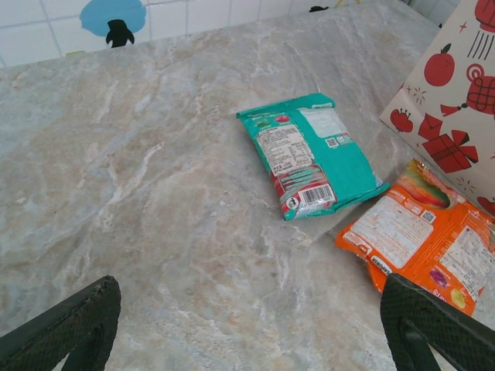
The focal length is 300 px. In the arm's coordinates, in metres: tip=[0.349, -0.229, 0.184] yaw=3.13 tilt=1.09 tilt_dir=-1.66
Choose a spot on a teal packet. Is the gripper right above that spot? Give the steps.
Teal packet: pixel (322, 174)
Where the gripper would land: (215, 353)
Error right in the picture ≈ 0.099 m
Error up in the picture ≈ 0.163 m
Picture right, in the arm's axes = (cos(yaw), sin(yaw)) = (cos(3.13), sin(3.13)) = (-1.000, 0.012)
Picture up, in the arm's axes = (-sin(yaw), cos(yaw)) = (-0.012, -1.000)
Move = error right · picture right + error up · picture up = 0.099 · (-1.000, 0.012) + 0.163 · (-0.012, -1.000) = (-0.101, -0.162) m
Target = tip + move = (0.349, -0.229) + (-0.101, -0.162) = (0.248, -0.391) m
Length of the move = √((-0.101)² + (-0.162)²) = 0.191 m
Lined up (within 0.02 m)? 0.191 ≥ 0.02, so no
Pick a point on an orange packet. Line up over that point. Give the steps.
Orange packet: pixel (423, 233)
Where the gripper would land: (215, 353)
Error right in the picture ≈ 0.194 m
Error up in the picture ≈ 0.102 m
Picture right, in the arm's axes = (cos(yaw), sin(yaw)) = (cos(3.13), sin(3.13)) = (-1.000, 0.012)
Picture up, in the arm's axes = (-sin(yaw), cos(yaw)) = (-0.012, -1.000)
Move = error right · picture right + error up · picture up = 0.194 · (-1.000, 0.012) + 0.102 · (-0.012, -1.000) = (-0.195, -0.100) m
Target = tip + move = (0.349, -0.229) + (-0.195, -0.100) = (0.154, -0.329) m
Length of the move = √((-0.195)² + (-0.100)²) = 0.219 m
Already lined up (within 0.02 m)? 0.219 ≥ 0.02, so no
